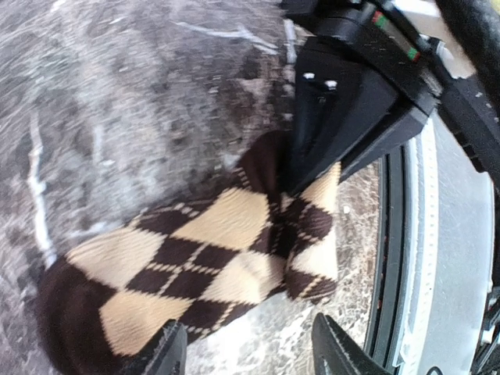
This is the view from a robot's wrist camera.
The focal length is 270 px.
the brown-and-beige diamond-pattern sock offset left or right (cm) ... left by 2.6
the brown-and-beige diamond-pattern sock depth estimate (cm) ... 12.4
